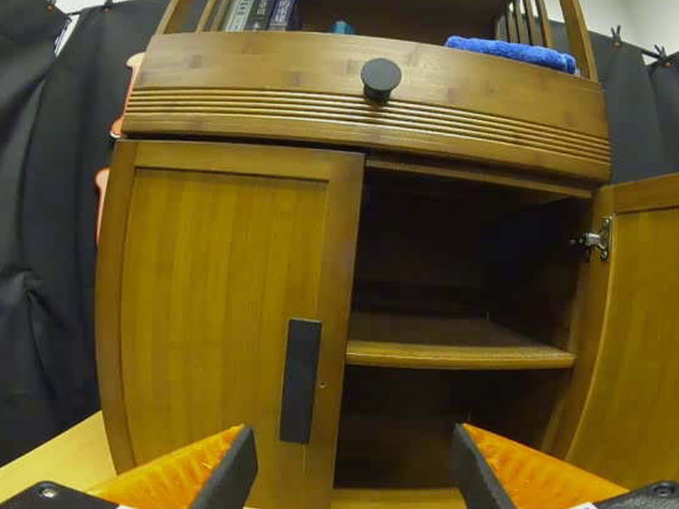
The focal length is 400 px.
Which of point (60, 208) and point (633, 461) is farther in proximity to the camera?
point (60, 208)

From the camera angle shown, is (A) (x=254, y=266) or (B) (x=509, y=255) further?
(B) (x=509, y=255)

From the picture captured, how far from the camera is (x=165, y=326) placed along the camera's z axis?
38.1cm

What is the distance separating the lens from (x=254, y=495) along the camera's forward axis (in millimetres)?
400

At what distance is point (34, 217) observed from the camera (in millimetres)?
891

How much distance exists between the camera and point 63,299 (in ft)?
3.146

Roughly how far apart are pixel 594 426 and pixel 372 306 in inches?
18.23

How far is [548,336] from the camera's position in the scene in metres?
0.465

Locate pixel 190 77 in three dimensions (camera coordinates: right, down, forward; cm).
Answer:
(-16.9, -22.1, 37.9)

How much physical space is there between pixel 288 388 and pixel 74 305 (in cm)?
98.0

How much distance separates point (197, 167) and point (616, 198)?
0.432 metres

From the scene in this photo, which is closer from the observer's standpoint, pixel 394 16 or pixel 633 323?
pixel 633 323

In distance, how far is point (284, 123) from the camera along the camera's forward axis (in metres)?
0.375

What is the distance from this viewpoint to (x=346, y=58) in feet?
1.242

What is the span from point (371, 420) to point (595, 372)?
1.722 feet

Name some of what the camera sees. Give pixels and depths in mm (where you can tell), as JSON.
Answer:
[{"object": "shoe cabinet", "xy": [361, 193]}, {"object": "handle", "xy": [299, 380], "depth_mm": 345}]

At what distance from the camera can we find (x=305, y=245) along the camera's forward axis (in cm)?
38.2

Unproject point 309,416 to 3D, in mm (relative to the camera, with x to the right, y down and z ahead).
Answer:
(-30, 174, 346)
